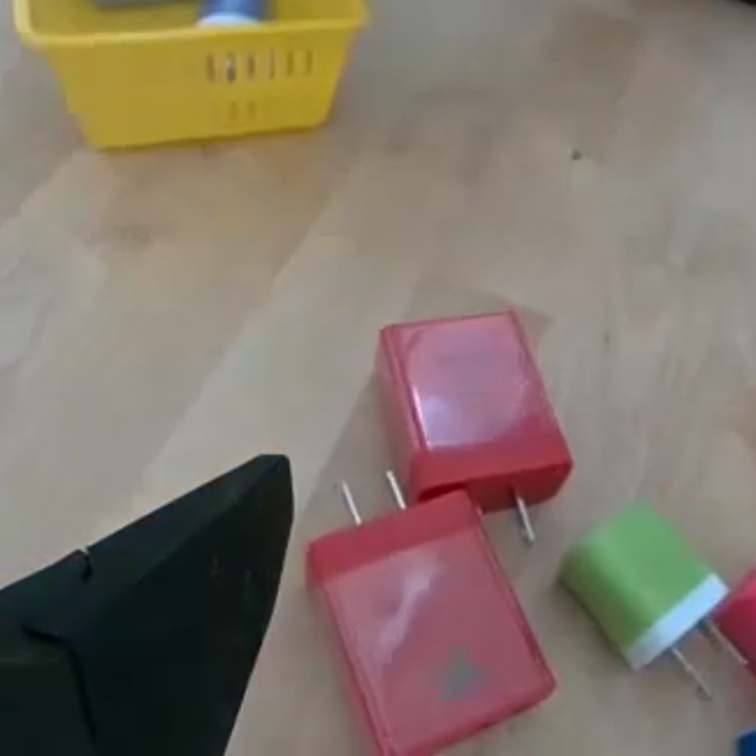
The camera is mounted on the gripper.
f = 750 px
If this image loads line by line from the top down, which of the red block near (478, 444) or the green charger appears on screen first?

The red block.

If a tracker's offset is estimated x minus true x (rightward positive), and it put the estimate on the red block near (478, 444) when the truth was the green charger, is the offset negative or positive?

Negative.

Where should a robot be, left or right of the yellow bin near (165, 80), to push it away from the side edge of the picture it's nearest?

Left.

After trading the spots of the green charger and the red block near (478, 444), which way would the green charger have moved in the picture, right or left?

Left.

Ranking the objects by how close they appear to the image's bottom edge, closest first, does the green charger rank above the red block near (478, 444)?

Yes.

